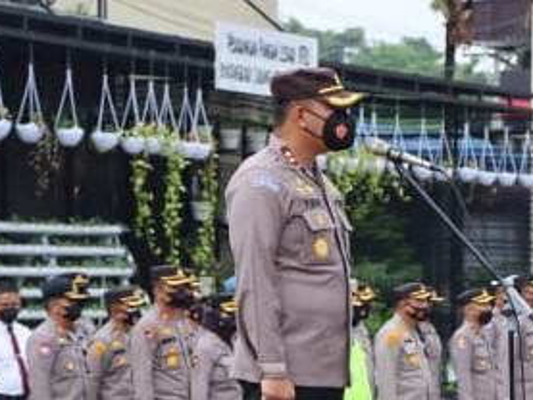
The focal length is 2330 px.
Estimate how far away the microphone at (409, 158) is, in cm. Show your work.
Edges: (365, 139), (443, 174)
Physical span across the line of sight ≈ 29.9 cm
Span in the image = √((443 - 365)² + (174 - 139)²) = 85 px
Distance = focal length × physical span / span in the image = 2330 × 29.9 / 85 = 819.6 cm
